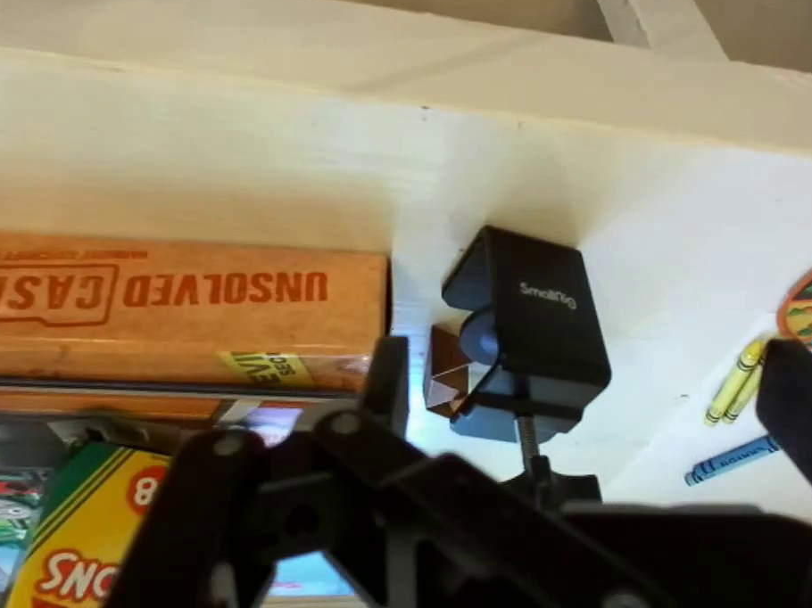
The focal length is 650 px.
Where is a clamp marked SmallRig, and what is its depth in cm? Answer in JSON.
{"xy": [551, 315], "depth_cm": 25.0}
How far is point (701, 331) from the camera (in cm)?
34.2
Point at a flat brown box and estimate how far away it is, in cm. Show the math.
Position in the image: (134, 296)
Endpoints: (130, 380), (136, 240)
Size in the image = √((136 - 130)² + (380 - 240)²) = 140 px
Real size ≈ 5.6 cm
Depth = focal length × real size / size in the image = 650 × 5.6 / 140 = 26.0 cm
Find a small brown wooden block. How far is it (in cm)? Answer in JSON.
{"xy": [444, 371], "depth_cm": 32.1}
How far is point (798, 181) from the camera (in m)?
0.266
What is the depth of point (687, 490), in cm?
51.4
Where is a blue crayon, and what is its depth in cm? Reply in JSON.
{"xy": [729, 462], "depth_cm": 46.5}
